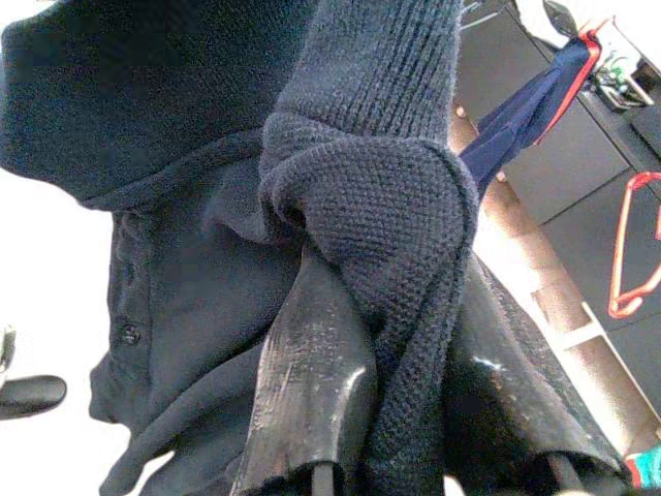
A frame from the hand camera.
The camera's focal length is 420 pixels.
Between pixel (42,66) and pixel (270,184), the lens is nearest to pixel (270,184).
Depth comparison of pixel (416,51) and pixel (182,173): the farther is pixel (182,173).
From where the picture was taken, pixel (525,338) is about 0.062 m away.
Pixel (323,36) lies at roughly 0.076 m from the camera.
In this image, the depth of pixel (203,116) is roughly 0.115 m.
